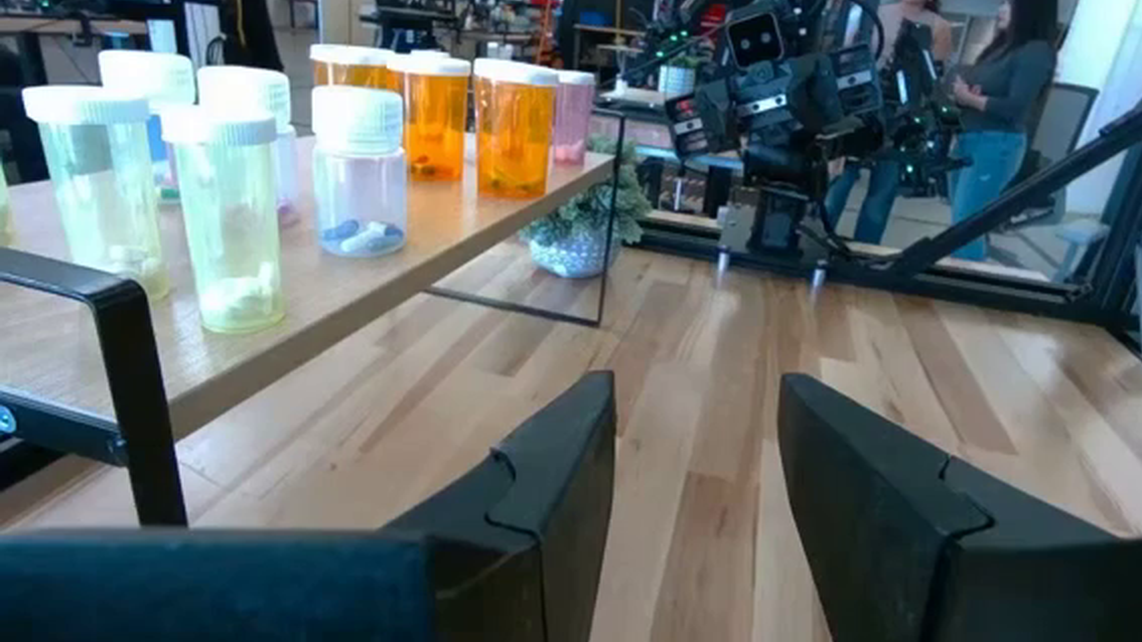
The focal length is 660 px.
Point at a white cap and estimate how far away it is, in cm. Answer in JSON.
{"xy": [355, 111], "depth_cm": 23.4}
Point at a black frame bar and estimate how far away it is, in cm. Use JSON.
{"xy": [131, 443], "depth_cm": 15.5}
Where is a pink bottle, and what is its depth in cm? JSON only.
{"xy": [575, 97], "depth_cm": 46.6}
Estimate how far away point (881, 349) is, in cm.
58.7
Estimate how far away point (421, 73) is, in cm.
36.1
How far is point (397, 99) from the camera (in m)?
0.248
